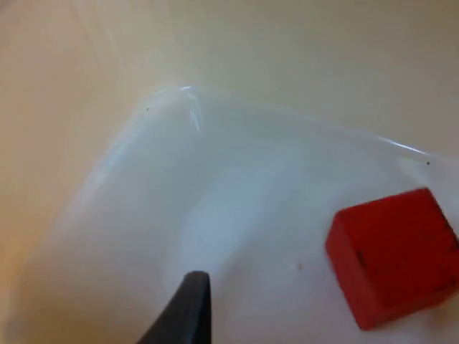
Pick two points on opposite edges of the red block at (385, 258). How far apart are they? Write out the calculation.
Actual size ~ 6.5 cm
Opposite edges: (336, 278), (453, 232)
Size in pixels = sqrt((453 - 336)**2 + (278 - 232)**2) = 126 px
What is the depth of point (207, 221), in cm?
27.4
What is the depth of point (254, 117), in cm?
31.4
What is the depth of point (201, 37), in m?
0.281
